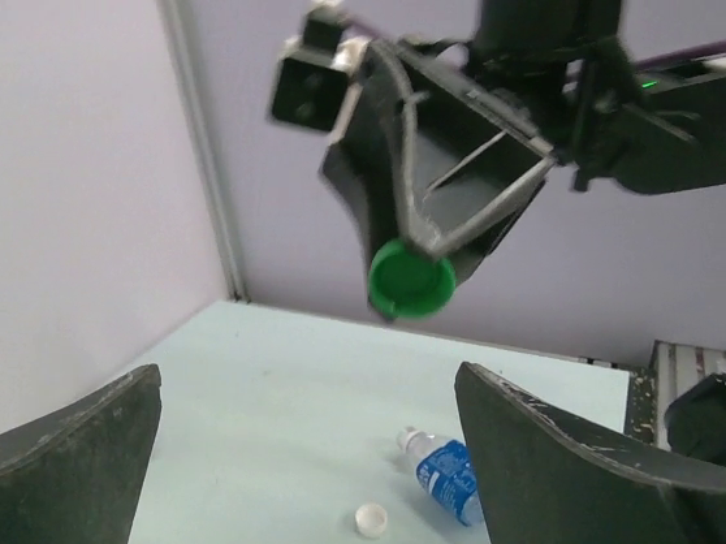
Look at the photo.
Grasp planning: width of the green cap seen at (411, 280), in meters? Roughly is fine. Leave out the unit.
0.03
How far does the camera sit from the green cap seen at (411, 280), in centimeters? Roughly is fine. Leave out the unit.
19
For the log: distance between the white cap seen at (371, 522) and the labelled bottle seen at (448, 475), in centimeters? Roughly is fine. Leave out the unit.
9
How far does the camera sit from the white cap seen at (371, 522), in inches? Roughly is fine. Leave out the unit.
20
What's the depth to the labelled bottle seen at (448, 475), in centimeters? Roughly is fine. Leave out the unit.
48
